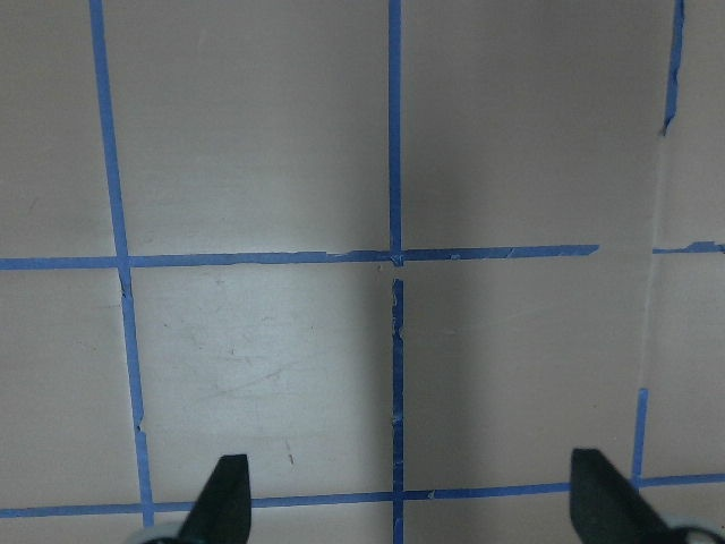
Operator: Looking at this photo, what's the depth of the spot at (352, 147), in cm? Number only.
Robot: 45.4
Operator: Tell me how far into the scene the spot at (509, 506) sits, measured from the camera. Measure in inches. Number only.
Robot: 20.9
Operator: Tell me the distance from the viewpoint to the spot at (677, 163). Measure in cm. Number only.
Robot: 47.4
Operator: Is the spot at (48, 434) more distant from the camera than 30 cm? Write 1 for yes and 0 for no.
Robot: 1
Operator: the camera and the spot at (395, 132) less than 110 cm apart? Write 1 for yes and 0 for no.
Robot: 1
